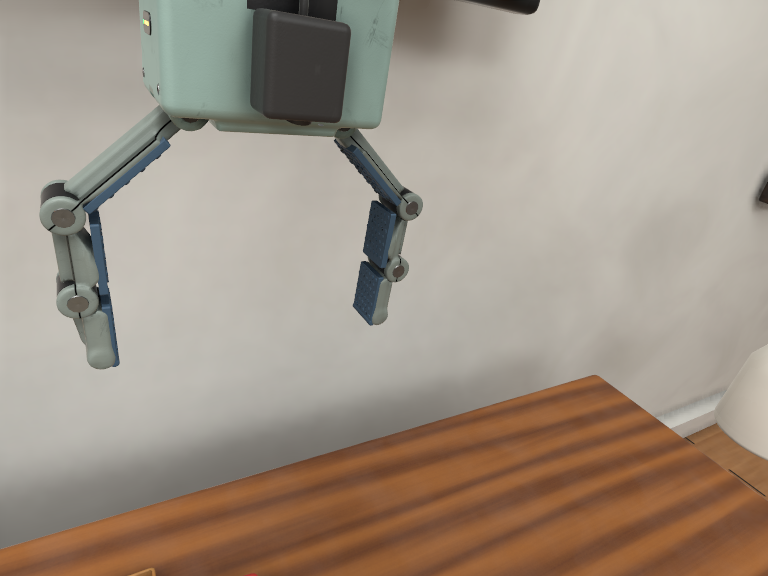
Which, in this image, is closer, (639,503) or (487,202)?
(639,503)

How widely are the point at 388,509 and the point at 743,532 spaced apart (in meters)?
0.443

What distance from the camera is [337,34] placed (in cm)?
18.3

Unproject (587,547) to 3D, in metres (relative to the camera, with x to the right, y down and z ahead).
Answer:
(0.228, 0.291, 0.565)

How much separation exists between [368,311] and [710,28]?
110.3cm

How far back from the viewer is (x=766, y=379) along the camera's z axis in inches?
28.60

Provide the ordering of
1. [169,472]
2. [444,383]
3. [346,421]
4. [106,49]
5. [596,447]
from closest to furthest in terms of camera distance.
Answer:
[106,49] < [596,447] < [169,472] < [346,421] < [444,383]

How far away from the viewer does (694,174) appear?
1.232 m

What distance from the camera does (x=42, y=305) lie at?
637 millimetres

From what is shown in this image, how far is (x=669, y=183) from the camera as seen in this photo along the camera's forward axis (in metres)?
1.197

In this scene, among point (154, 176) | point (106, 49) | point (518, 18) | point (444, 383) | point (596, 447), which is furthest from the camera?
point (444, 383)

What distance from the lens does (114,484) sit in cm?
81.9

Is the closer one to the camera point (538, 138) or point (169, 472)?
point (169, 472)

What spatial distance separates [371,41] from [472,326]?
91.3 centimetres

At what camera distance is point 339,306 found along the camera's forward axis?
87.6cm

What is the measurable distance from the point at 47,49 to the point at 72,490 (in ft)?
2.090

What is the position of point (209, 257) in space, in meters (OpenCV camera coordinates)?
(-0.249, -0.043, 0.716)

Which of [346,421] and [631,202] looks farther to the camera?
[631,202]

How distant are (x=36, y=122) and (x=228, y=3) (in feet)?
1.621

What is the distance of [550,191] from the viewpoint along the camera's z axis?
1004mm

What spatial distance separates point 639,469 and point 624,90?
2.300 feet

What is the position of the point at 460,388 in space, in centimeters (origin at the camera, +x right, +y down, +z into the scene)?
(17.8, 23.4, 117.0)

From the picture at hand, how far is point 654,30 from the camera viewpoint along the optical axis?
0.937 meters
